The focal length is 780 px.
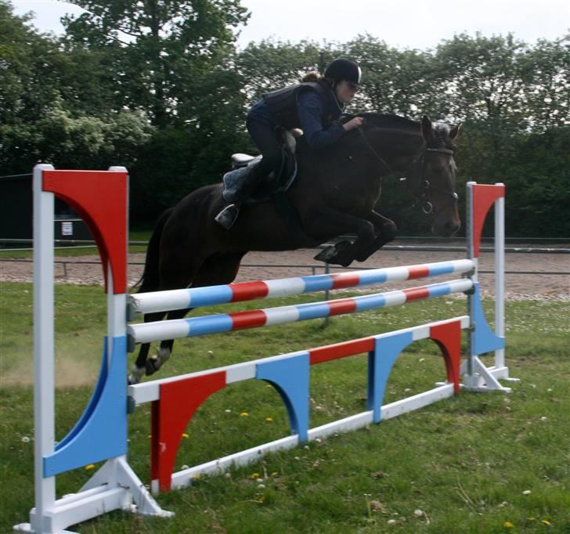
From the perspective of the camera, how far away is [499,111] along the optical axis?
2186 centimetres

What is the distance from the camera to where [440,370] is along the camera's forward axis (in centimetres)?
650

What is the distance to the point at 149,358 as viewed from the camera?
5.62 meters

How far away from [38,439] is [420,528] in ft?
5.17

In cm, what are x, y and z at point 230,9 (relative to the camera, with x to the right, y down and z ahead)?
(-253, -1194, 3606)

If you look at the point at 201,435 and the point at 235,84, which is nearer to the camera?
the point at 201,435

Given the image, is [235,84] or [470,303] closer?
[470,303]

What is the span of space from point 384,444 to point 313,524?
4.07ft

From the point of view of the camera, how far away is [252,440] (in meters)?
4.50

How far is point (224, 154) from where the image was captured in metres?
24.7

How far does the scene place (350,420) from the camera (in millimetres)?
4711

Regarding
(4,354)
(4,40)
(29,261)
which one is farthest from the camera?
(4,40)

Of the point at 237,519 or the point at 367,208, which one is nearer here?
the point at 237,519

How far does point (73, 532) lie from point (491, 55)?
2095cm

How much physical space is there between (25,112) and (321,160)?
19731mm

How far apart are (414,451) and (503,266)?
257 cm

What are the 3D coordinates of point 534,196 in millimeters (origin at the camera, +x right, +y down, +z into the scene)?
(6588, -1872, 20531)

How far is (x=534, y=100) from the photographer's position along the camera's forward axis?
21.5 meters

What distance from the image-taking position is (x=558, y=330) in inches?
326

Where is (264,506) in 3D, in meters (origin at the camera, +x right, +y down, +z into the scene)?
(-0.09, 1.07, 3.47)

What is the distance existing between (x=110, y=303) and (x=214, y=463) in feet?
3.48

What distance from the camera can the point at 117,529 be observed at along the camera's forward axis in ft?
10.4

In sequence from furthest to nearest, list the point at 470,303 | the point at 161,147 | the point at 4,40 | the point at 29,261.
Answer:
the point at 161,147 → the point at 4,40 → the point at 29,261 → the point at 470,303
